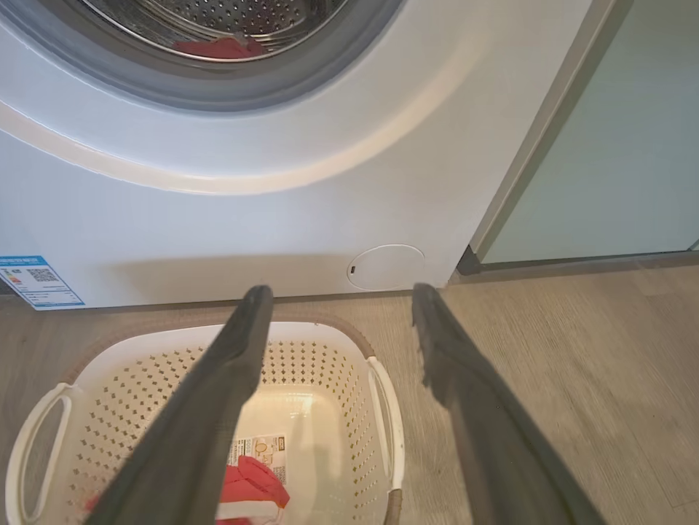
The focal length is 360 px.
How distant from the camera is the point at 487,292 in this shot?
610 mm

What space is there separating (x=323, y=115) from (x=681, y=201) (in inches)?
20.74

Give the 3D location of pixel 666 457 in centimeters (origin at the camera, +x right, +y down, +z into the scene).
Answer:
(43.6, 26.9, 47.2)

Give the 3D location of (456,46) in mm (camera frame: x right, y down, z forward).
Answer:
(88, -178, 286)

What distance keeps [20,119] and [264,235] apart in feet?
0.783

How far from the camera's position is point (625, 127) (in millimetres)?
364

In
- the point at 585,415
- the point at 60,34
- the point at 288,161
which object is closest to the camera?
the point at 60,34

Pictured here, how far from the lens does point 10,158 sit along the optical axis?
0.298 metres

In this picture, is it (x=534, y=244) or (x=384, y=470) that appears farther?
(x=534, y=244)

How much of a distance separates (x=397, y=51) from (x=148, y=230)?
0.311 m

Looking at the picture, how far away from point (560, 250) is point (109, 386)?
24.06 inches

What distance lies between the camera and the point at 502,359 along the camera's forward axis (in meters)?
0.538

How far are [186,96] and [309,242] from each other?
0.205m

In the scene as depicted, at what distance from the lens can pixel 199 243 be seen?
0.415 m

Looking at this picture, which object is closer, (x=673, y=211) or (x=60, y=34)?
(x=60, y=34)

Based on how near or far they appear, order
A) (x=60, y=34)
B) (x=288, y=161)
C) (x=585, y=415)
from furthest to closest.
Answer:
(x=585, y=415), (x=288, y=161), (x=60, y=34)

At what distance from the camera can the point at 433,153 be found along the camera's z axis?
35.5cm

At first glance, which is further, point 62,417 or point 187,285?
point 187,285

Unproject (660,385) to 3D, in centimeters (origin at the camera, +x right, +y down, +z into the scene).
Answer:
(48.3, 19.1, 53.7)

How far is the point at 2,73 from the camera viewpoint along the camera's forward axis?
0.259 meters

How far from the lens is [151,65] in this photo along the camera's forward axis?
28.4 cm

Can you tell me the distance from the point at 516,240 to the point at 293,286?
1.061 feet

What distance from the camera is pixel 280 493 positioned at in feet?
1.296
